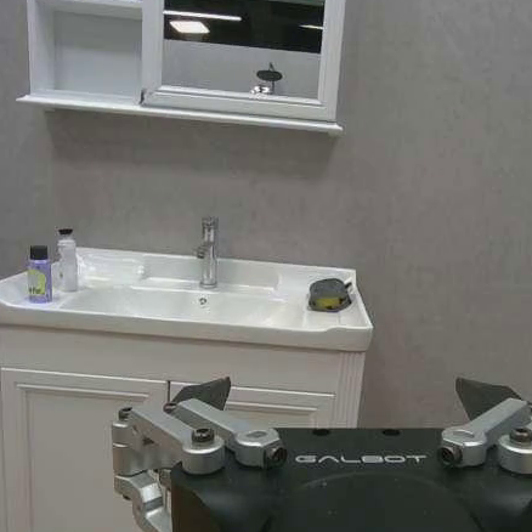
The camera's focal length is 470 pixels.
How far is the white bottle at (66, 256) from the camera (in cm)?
112.7
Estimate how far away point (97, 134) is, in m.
1.277
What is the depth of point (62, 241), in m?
1.097
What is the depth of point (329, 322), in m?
1.057
